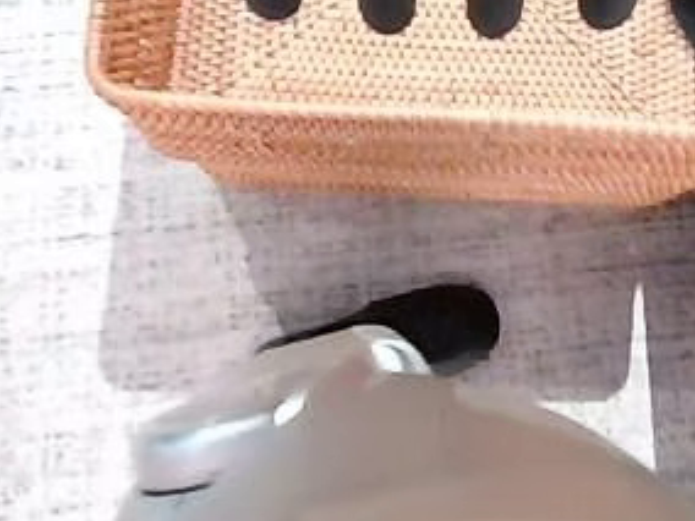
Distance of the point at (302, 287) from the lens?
623 mm.
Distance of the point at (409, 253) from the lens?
621 mm.
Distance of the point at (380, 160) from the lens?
519 mm.
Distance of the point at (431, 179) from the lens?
557 mm.
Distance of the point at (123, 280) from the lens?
636 mm.
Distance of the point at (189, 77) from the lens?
544 mm.
